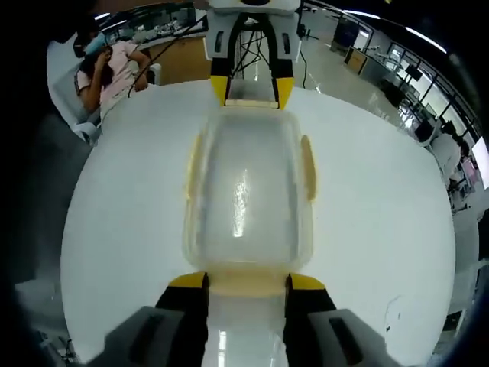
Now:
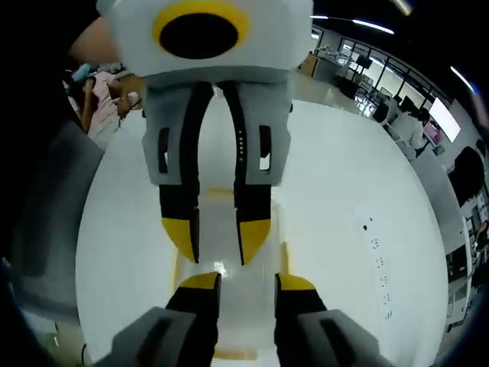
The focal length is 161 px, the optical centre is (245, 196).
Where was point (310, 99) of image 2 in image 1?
[355, 98]
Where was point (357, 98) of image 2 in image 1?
[401, 107]
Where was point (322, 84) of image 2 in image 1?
[368, 84]
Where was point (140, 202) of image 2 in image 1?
[112, 253]
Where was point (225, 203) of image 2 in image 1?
[223, 297]
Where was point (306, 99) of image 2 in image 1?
[349, 98]
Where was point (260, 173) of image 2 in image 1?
moved
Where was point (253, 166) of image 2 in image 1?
moved
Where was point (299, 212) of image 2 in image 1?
hidden
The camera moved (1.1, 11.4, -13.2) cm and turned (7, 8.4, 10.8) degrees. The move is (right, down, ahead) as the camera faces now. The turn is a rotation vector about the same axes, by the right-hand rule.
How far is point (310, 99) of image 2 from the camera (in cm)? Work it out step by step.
In image 1: (355, 98)
Lens distortion: too large to triangulate
Depth ~ 225.3 cm
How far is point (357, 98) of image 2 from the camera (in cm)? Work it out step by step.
In image 1: (401, 107)
Lens distortion: too large to triangulate
Depth ~ 294.2 cm
